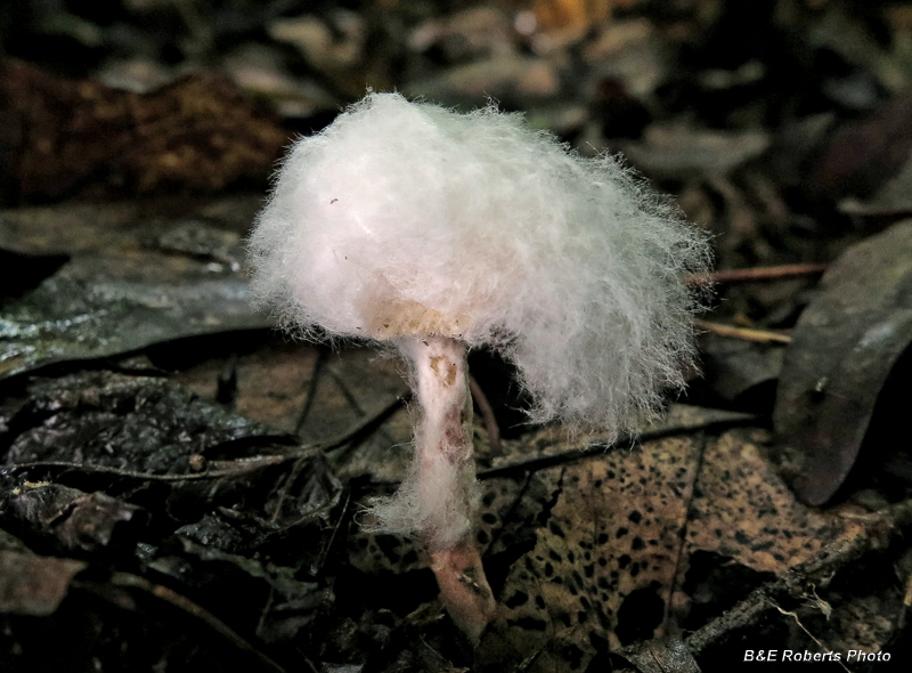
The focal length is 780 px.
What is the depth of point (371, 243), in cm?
6.9
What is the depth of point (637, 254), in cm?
7.5
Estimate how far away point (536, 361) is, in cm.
7.4
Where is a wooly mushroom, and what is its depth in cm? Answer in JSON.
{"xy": [478, 281], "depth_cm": 6.9}
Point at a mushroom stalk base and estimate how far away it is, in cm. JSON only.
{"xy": [448, 478], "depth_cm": 7.8}
